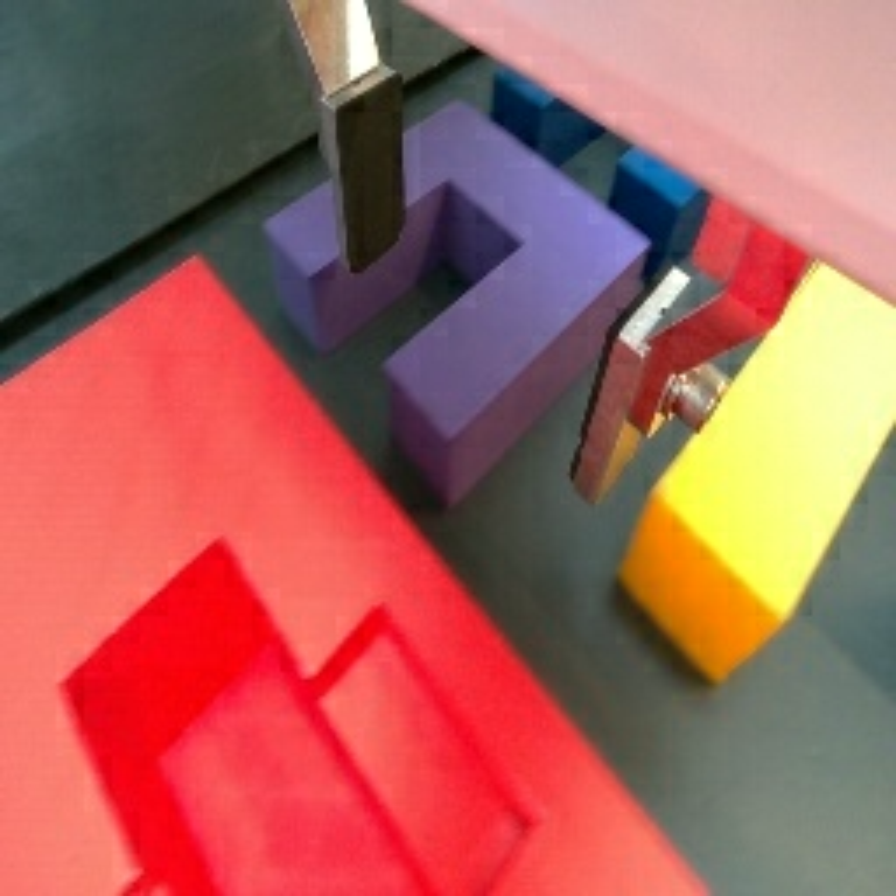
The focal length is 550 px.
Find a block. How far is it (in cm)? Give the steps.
Location: (519, 106)
Edge pixels: (496, 91), (583, 149)
Apparent size = √((583 − 496)² + (149 − 91)²) = 105 px
Actual size ≈ 5.1 cm
Depth = focal length × actual size ÷ apparent size = 550 × 5.1 ÷ 105 = 26.7 cm
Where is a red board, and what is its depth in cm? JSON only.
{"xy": [166, 432], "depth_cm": 12.5}
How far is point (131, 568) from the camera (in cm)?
11.0
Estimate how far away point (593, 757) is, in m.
0.095
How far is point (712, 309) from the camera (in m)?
0.098
